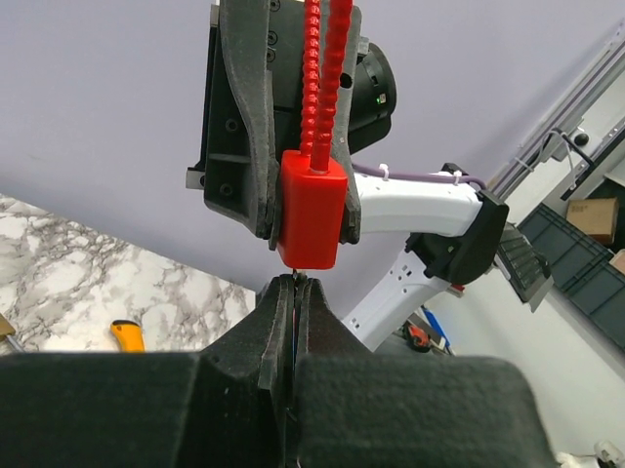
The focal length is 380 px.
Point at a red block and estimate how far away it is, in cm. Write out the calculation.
Location: (313, 205)
Opposite edges: (310, 268), (314, 171)
Size in the image = √((314 - 310)² + (268 - 171)²) = 97 px
Actual size ≈ 3.0 cm
Depth = focal length · actual size / size in the image = 380 · 3.0 / 97 = 11.8 cm
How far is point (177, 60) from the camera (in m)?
0.603
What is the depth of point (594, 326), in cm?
212.9
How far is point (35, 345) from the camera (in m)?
0.482
